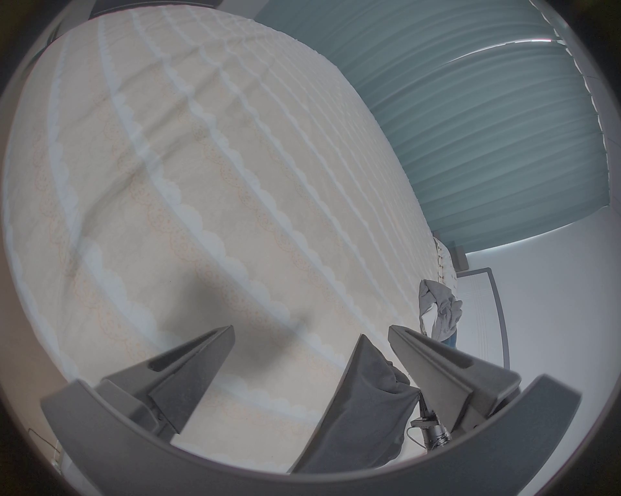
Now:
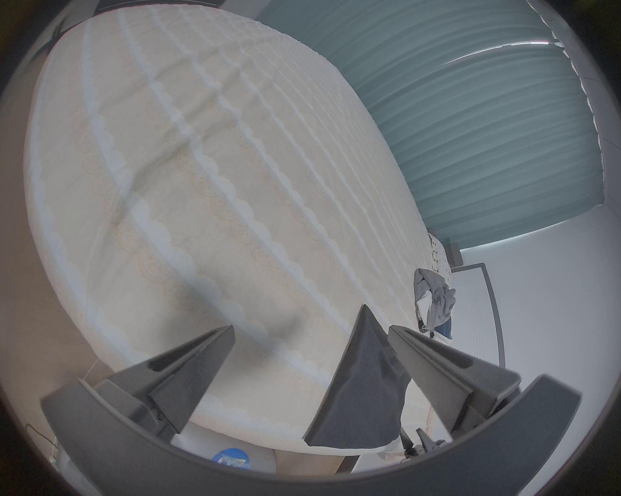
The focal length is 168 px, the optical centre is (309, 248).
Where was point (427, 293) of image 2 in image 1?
[432, 306]
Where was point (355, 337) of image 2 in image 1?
[351, 373]
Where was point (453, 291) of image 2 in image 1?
[460, 302]
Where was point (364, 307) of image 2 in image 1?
[362, 338]
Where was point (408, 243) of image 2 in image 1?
[414, 252]
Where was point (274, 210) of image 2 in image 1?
[253, 240]
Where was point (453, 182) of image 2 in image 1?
[459, 184]
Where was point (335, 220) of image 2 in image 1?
[330, 241]
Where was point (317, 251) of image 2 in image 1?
[308, 283]
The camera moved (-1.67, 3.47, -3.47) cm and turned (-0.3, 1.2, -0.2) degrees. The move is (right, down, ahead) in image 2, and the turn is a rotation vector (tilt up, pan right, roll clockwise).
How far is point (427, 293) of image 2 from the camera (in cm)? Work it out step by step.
Match in image 1: (432, 306)
Lens distortion: too large to triangulate
Estimated depth ≈ 53.4 cm
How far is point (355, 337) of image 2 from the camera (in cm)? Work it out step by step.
Match in image 1: (351, 373)
Lens distortion: too large to triangulate
Estimated depth ≈ 22.9 cm
